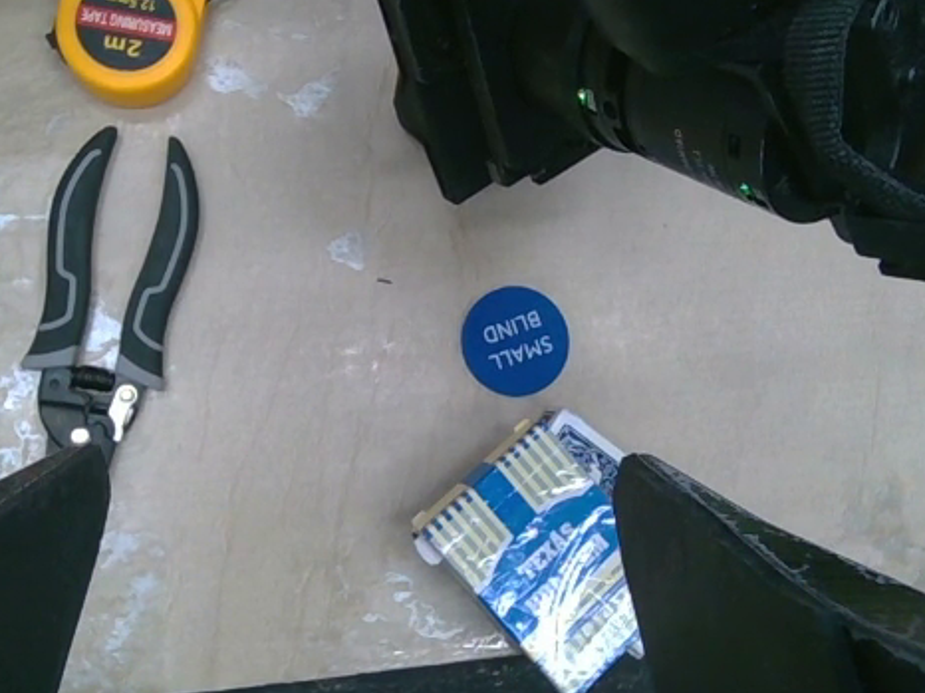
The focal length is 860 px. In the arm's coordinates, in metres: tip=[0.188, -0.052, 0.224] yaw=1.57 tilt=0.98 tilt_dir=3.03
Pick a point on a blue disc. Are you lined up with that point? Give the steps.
Blue disc: pixel (517, 344)
Going straight down, the gripper lands at: (300, 447)
Gap right in the picture ≈ 0.095 m
Gap up in the picture ≈ 0.045 m
Picture right, in the arm's axes = (cos(yaw), sin(yaw)) = (cos(1.57), sin(1.57)) = (0.001, 1.000)
Picture up, in the arm's axes = (-sin(yaw), cos(yaw)) = (-1.000, 0.001)
Move = gap right × picture right + gap up × picture up = 0.095 × (0.001, 1.000) + 0.045 × (-1.000, 0.001) = (-0.045, 0.095) m
New position = tip + move = (0.188, -0.052) + (-0.045, 0.095) = (0.143, 0.043) m
Distance to move = √((-0.045)² + 0.095²) = 0.105 m
Lined up (within 0.02 m)? 0.105 ≥ 0.02, so no
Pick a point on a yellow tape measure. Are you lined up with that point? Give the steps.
Yellow tape measure: pixel (126, 36)
Going straight down, the gripper lands at: (300, 447)
Gap right in the picture ≈ -0.075 m
Gap up in the picture ≈ 0.166 m
Picture right, in the arm's axes = (cos(yaw), sin(yaw)) = (cos(1.57), sin(1.57)) = (0.001, 1.000)
Picture up, in the arm's axes = (-sin(yaw), cos(yaw)) = (-1.000, 0.001)
Move = gap right × picture right + gap up × picture up = -0.075 × (0.001, 1.000) + 0.166 × (-1.000, 0.001) = (-0.166, -0.075) m
New position = tip + move = (0.188, -0.052) + (-0.166, -0.075) = (0.022, -0.127) m
Distance to move = √((-0.166)² + (-0.075)²) = 0.182 m
Lined up (within 0.02 m)? 0.182 ≥ 0.02, so no
